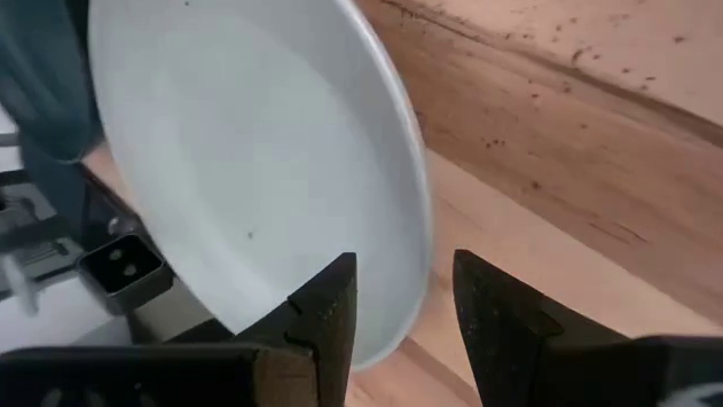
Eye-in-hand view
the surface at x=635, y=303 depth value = 10.6 centimeters
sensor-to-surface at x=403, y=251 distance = 14.4 centimeters
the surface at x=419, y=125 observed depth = 12.3 centimeters
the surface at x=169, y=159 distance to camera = 21.0 centimeters
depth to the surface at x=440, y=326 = 15.4 centimeters
